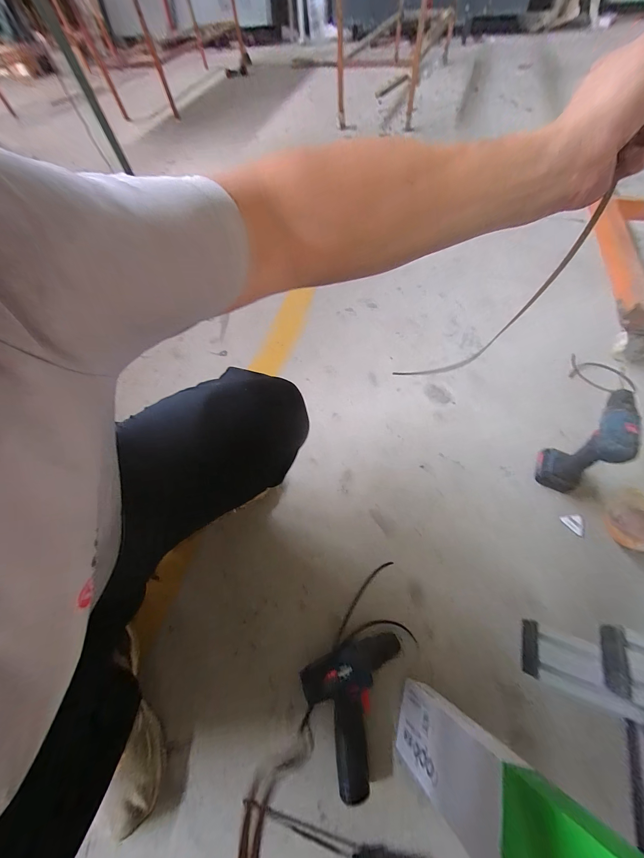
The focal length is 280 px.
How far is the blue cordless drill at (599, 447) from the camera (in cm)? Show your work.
Edges: (535, 481), (634, 397)
True span across the view ≈ 27.0 cm
Span in pixels = sqrt((634 - 535)^2 + (481 - 397)^2) = 130 px
Depth = focal length * true span / span in pixels = 280 * 27.0 / 130 = 58.2 cm
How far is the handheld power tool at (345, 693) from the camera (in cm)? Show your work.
Edges: (387, 631), (348, 806)
True span across the view ≈ 30.0 cm
Span in pixels = sqrt((387 - 348)^2 + (806 - 631)^2) = 179 px
Depth = focal length * true span / span in pixels = 280 * 30.0 / 179 = 46.9 cm
